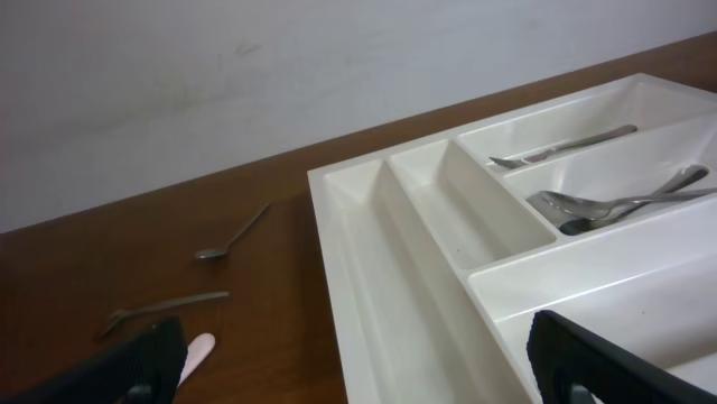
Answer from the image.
Depth-wise, of the surface at column 338, row 194 and the surface at column 305, row 95, the nearer is the surface at column 338, row 194.
Along the camera's viewing axis, the surface at column 180, row 61 is 0.512 metres out.
A straight line from the surface at column 305, row 95 to the surface at column 359, row 186 would be 0.232 metres long.
Of the surface at column 207, row 358 and the surface at column 297, row 103, the lower depth value goes to the surface at column 207, row 358.
The surface at column 359, row 186 lies at roughly 0.412 metres from the camera.
